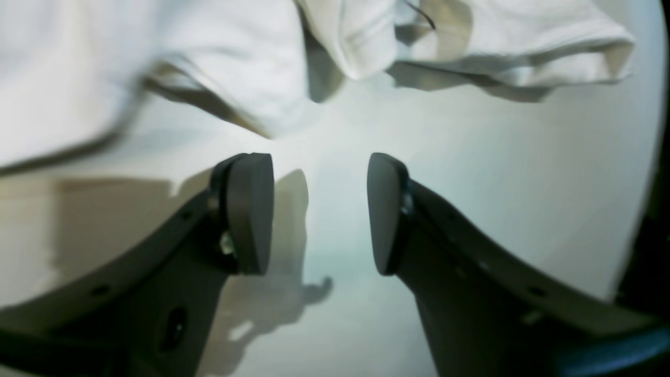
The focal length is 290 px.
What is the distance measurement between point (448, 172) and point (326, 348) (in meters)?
0.147

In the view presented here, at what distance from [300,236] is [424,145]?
0.104 metres

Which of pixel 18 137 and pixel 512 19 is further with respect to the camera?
pixel 512 19

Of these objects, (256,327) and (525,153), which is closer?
(256,327)

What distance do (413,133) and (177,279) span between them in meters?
0.163

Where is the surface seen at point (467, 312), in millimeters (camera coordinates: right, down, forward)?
(28, 26, 61)

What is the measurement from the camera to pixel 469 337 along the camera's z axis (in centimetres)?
6.1

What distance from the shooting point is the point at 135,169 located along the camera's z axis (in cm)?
12.4

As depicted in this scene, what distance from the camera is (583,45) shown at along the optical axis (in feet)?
0.525

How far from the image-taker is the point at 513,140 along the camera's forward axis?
0.798 feet

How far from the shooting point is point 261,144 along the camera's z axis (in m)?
0.148

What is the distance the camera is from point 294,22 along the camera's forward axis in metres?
0.138

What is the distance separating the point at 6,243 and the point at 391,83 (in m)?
0.197

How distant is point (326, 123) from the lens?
0.536ft

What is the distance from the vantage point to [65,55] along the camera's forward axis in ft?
0.355

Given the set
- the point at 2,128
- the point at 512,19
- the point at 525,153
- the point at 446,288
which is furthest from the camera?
the point at 525,153

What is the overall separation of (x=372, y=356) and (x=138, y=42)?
22.2cm

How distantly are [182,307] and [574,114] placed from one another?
1.182ft

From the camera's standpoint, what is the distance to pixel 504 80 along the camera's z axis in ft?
0.639

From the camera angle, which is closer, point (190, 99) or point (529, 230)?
point (190, 99)

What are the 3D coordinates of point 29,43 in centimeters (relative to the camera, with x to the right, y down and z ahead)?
(-11.4, -5.4, 10.4)

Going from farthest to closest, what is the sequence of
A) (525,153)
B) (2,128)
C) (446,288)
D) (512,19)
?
(525,153), (512,19), (2,128), (446,288)

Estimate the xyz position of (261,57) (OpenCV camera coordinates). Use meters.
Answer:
(-0.035, -0.062, 0.135)
